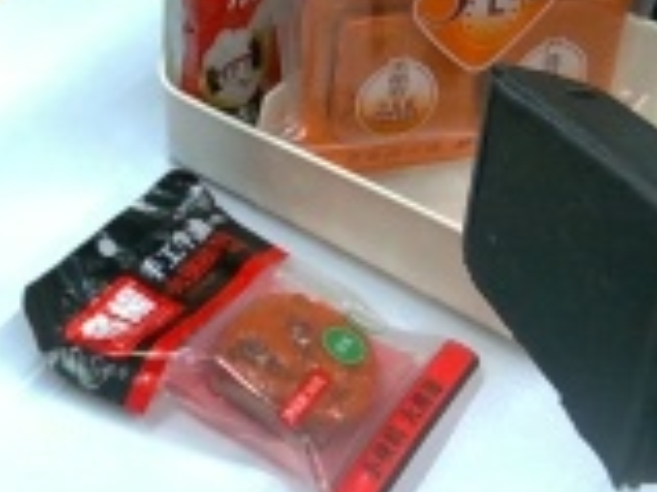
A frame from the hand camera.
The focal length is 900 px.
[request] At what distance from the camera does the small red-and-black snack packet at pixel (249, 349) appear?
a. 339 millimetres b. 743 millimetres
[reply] a
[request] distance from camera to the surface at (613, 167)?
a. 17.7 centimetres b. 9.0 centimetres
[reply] b
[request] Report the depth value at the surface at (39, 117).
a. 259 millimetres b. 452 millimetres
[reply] b
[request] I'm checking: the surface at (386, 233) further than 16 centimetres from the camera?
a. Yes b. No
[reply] a
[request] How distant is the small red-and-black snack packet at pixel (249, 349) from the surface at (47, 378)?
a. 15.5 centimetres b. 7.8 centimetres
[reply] b
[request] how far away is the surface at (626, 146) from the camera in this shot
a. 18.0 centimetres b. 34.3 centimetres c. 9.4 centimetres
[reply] c
